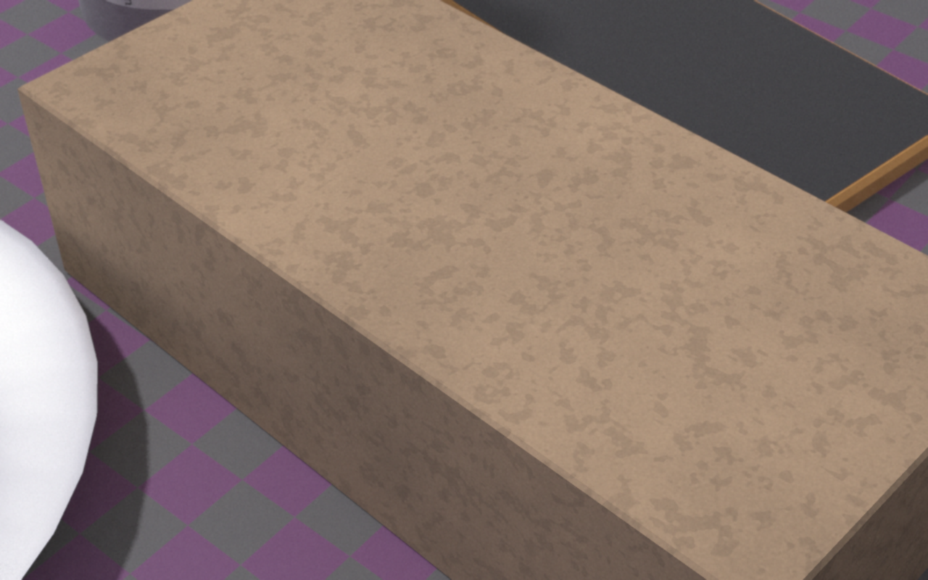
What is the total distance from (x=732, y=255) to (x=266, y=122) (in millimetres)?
103

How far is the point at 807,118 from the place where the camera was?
0.391 metres

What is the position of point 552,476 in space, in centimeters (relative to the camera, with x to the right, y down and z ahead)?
(1.5, 3.1, 24.4)

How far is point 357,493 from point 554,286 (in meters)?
0.065

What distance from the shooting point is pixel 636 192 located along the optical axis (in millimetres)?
293

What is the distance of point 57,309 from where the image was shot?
1.080 feet

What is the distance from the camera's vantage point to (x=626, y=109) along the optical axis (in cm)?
31.4

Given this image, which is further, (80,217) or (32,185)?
(32,185)

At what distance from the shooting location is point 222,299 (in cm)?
30.1

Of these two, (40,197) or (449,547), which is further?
(40,197)

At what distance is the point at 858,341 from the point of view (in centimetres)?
26.3

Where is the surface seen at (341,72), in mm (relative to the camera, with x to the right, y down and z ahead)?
(-27, -49, 324)

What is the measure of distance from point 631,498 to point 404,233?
76 millimetres

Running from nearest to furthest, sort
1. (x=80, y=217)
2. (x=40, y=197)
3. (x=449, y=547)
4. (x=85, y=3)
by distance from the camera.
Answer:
(x=449, y=547) → (x=80, y=217) → (x=40, y=197) → (x=85, y=3)

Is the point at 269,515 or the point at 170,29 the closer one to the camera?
the point at 269,515

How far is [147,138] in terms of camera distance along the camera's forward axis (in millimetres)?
307

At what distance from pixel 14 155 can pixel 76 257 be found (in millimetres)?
61

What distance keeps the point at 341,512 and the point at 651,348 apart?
8.2 cm

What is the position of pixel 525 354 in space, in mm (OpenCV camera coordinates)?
(11, 12, 261)

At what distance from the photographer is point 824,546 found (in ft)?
0.754

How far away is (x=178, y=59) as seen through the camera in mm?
328

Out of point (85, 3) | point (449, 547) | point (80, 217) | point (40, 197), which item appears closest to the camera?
point (449, 547)

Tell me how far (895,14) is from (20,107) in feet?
0.855
